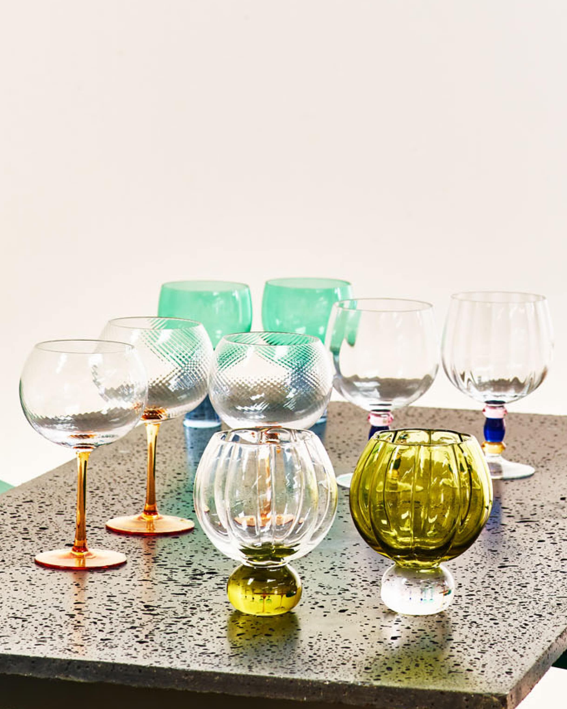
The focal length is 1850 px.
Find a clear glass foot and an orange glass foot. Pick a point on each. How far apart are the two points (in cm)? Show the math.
Clear glass foot: at (417, 590), depth ≈ 144.3 cm
Orange glass foot: at (80, 561), depth ≈ 154.3 cm
Offset across the image ≈ 27.4 cm
Depth offset = 154.3 - 144.3 = 10.0 cm
Straight-line distance = √(offset across the image² + depth offset²) = √(27.4² + 10.0²) = 29.2 cm
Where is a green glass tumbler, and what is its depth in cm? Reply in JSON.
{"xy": [214, 319], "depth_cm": 210.0}
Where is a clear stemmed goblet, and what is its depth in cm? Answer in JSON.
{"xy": [81, 418], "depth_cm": 153.2}
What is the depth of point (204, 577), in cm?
151.5
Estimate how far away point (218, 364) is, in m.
1.712
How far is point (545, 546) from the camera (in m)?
1.618
